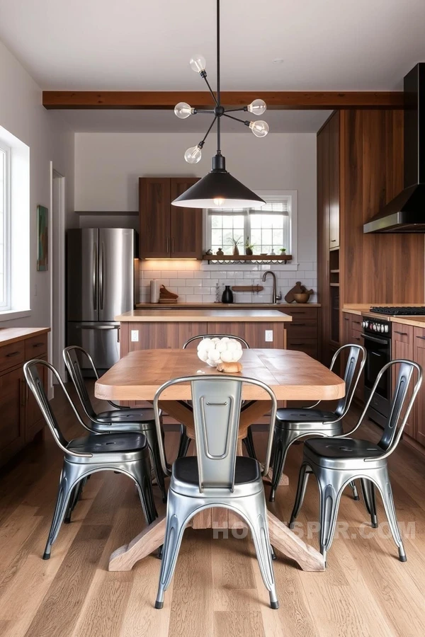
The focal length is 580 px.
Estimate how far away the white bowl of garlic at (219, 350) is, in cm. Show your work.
Edges: (196, 353), (242, 351)
Actual span ≈ 20.9 cm
Span in the image = √((242 − 196)² + (353 − 351)²) = 46 px
Depth = focal length × actual span ÷ span in the image = 580 × 20.9 ÷ 46 = 263.5 cm
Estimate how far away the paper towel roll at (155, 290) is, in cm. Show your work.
Edges: (155, 279), (155, 303)
Actual span ≈ 29.8 cm
Span in the image = 303 − 279 = 24 px
Depth = focal length × actual span ÷ span in the image = 580 × 29.8 ÷ 24 = 720.2 cm
